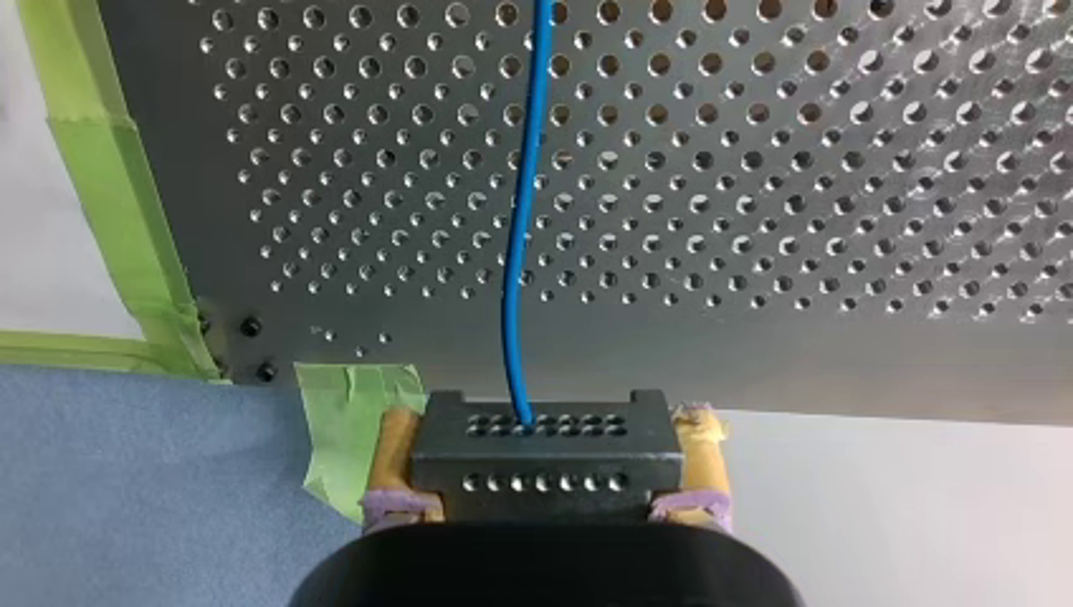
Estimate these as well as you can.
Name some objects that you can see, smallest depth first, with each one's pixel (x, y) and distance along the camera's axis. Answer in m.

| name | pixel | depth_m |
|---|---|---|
| perforated metal panel | [823, 206] | 0.326 |
| green tape | [102, 153] | 0.359 |
| green tape | [345, 405] | 0.430 |
| green tape | [16, 347] | 0.449 |

